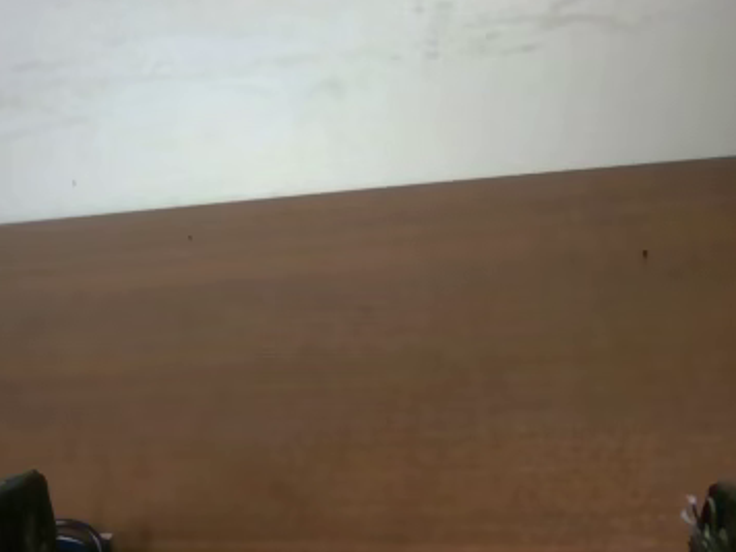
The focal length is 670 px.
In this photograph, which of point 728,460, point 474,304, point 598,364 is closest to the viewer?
point 728,460

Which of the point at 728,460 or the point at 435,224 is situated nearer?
the point at 728,460

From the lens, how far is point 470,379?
0.380m

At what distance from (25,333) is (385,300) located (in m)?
0.262

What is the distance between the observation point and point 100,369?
437mm

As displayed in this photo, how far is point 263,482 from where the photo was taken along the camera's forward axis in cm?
33.4

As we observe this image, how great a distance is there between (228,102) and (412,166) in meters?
0.176

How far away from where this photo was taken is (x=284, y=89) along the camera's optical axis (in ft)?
1.946

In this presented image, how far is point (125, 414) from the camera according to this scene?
1.290 ft

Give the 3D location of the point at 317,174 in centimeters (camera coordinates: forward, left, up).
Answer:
(63.2, 4.7, 9.6)

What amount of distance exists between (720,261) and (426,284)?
0.200m

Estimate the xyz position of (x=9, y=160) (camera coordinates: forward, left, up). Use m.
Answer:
(0.643, 0.343, 0.111)

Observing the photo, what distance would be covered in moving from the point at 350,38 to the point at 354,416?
1.127 ft

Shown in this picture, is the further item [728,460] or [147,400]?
[147,400]

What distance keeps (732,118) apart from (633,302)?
0.887 ft

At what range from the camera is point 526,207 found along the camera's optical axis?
0.557 m

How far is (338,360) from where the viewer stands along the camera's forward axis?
412 mm

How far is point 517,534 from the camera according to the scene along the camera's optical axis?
0.288 metres

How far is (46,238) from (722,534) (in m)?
0.648

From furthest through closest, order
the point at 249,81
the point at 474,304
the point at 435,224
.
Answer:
the point at 249,81 → the point at 435,224 → the point at 474,304

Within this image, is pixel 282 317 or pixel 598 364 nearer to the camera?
pixel 598 364

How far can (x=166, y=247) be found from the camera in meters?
0.583

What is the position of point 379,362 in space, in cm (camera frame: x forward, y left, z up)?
(40.4, -0.7, -5.2)
